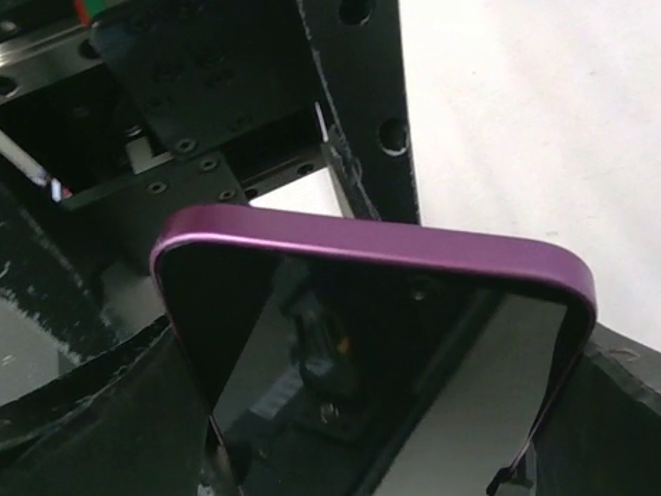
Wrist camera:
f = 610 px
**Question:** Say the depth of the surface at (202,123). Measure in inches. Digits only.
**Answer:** 5.9

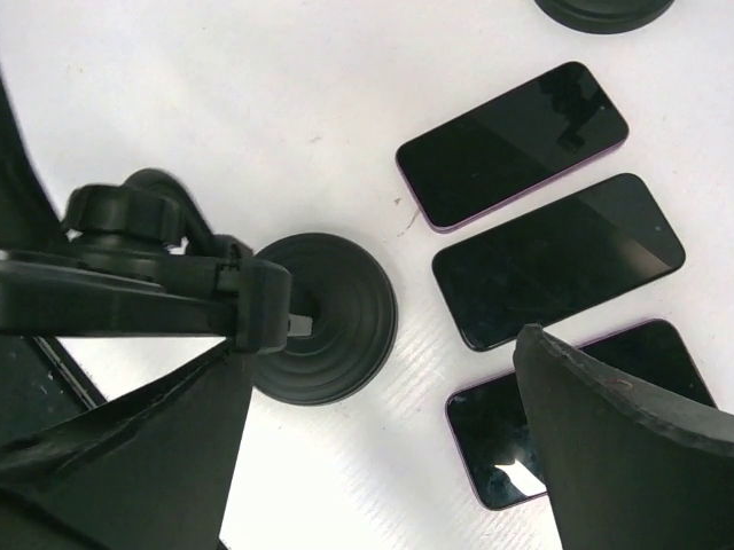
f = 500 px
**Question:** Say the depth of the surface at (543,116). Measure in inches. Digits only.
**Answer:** 13.1

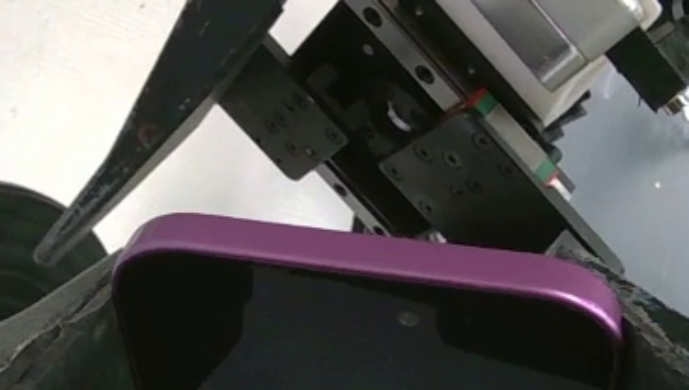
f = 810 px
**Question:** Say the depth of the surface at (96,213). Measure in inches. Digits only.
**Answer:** 9.3

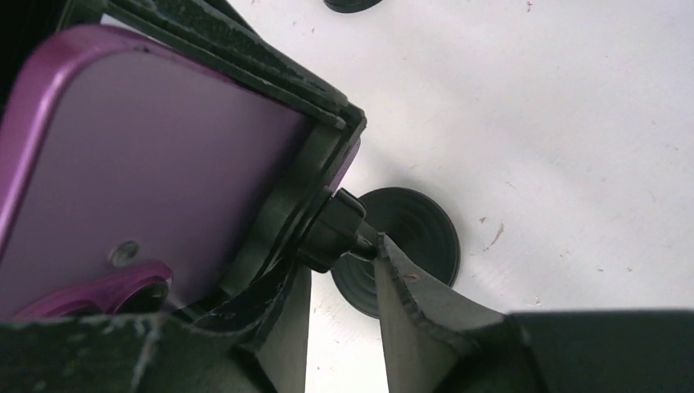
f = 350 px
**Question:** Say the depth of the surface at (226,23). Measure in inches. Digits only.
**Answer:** 2.9

